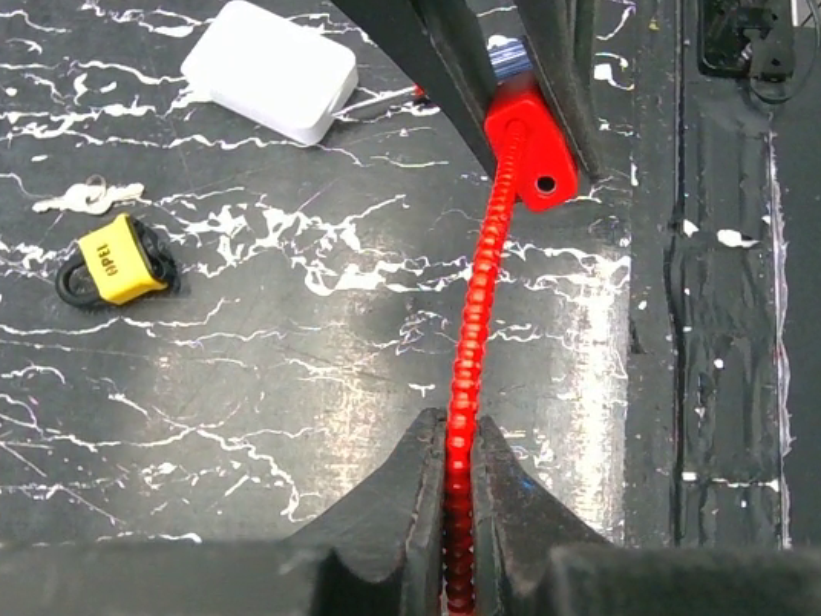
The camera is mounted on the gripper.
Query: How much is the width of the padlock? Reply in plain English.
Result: To grasp the padlock, the gripper must open about 1.9 inches.
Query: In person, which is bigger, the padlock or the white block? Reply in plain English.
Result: When the padlock is compared to the white block, the one with the greater longest dimension is the white block.
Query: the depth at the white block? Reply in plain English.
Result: From where the picture was taken, the white block is about 17.7 inches away.
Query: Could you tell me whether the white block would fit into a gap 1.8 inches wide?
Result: no
